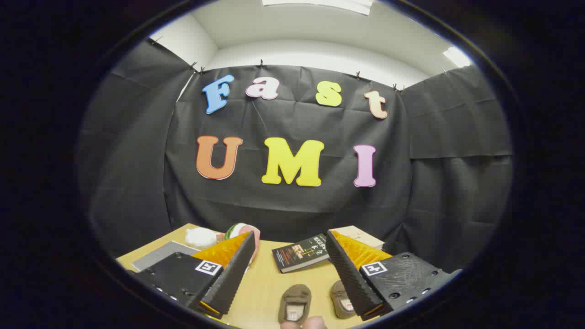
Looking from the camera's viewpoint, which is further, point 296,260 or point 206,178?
point 206,178

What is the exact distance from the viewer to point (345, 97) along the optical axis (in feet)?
3.027

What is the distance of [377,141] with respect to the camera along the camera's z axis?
890 millimetres

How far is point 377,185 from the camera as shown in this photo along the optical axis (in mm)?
874

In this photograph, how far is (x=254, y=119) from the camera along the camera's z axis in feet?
2.855

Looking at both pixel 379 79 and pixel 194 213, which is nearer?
pixel 194 213

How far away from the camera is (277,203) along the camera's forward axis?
828 mm

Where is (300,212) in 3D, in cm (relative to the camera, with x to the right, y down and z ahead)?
(2.4, 30.4, 82.7)

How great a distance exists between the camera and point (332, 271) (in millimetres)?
442

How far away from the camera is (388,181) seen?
87.6 centimetres

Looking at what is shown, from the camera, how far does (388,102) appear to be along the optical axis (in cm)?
93.7

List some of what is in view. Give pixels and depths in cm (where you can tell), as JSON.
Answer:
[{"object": "grey folder", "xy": [158, 256]}, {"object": "dark book", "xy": [299, 252], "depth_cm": 51.5}, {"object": "wooden counter", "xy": [262, 285]}]

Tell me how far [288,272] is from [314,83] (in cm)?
127.0

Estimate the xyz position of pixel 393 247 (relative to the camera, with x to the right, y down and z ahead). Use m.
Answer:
(0.776, 0.739, 0.801)

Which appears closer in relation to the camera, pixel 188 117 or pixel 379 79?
pixel 188 117

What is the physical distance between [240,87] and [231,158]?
62.1 cm

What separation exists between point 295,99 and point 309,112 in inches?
5.75

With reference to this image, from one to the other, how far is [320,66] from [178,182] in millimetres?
1511
